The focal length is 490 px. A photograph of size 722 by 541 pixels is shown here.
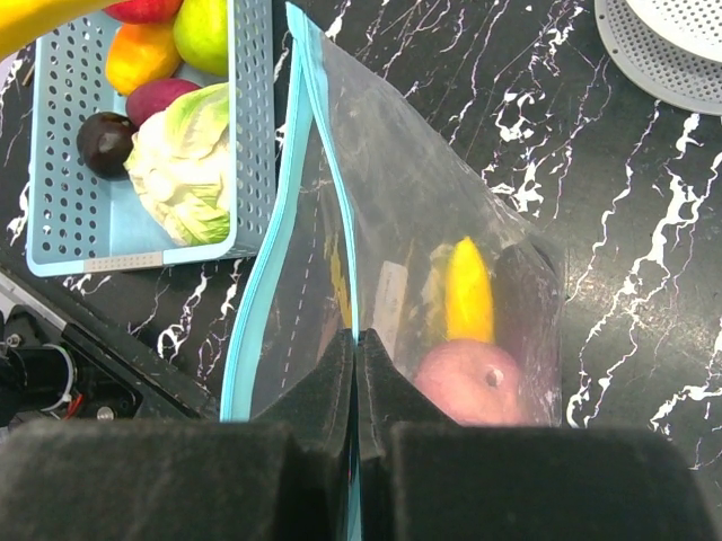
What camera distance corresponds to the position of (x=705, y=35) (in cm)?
28.5

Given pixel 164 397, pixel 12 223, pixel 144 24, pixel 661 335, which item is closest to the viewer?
pixel 661 335

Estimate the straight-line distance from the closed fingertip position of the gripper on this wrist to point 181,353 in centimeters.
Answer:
35.7

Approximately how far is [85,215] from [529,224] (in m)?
0.408

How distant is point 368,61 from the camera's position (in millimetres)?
429

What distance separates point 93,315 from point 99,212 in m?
0.106

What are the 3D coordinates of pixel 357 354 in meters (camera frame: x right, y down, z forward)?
(-0.001, 0.021, 0.121)

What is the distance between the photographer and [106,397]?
0.476 metres

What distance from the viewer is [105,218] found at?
493mm

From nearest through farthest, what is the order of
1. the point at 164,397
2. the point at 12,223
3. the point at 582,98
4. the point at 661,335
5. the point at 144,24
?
the point at 661,335, the point at 582,98, the point at 144,24, the point at 164,397, the point at 12,223

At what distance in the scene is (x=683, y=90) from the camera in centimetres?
34.2

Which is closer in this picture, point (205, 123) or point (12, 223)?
point (205, 123)

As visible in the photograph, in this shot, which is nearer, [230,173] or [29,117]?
[230,173]

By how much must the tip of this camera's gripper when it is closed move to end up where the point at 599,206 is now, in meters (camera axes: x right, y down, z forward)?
(0.176, -0.067, 0.206)

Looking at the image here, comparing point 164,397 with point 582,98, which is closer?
point 582,98

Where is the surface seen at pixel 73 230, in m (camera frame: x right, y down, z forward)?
(-0.271, -0.038, 0.459)

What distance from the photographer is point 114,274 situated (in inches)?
19.49

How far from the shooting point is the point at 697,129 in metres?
0.340

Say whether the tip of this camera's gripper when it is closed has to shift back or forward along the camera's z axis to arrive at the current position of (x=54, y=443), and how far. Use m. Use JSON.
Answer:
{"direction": "back", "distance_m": 0.116}

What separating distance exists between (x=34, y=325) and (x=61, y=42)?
0.948 feet

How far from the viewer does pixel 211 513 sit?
3.1cm

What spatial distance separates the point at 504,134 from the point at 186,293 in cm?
31.7

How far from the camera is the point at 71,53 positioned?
18.95 inches

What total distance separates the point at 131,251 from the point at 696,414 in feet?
1.620

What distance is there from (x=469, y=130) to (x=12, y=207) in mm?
514

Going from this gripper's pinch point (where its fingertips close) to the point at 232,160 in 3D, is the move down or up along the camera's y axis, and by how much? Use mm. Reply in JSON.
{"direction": "up", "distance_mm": 103}

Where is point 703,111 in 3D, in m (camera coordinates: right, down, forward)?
(0.238, -0.111, 0.337)
